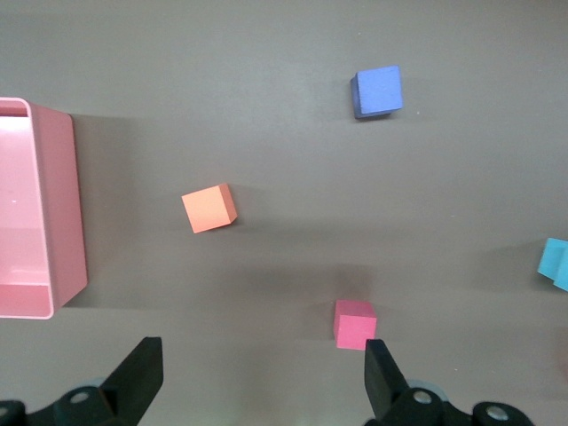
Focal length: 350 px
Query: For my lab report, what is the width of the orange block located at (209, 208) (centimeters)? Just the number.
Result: 7.3
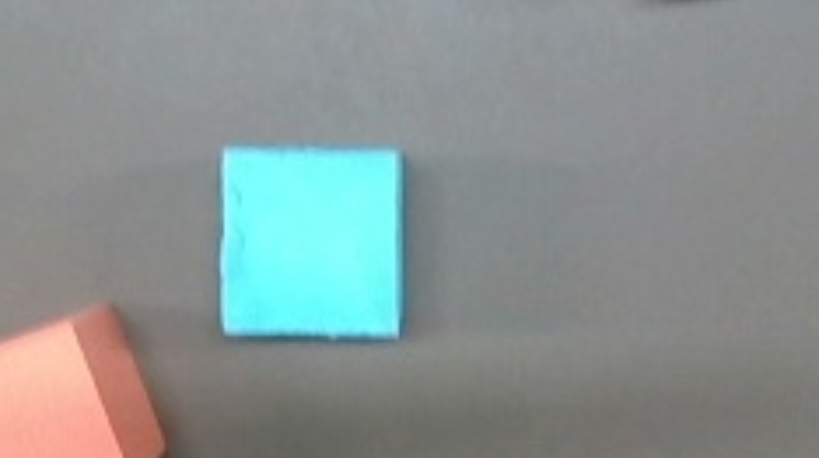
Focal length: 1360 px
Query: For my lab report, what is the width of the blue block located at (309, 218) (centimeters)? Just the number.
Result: 5.9
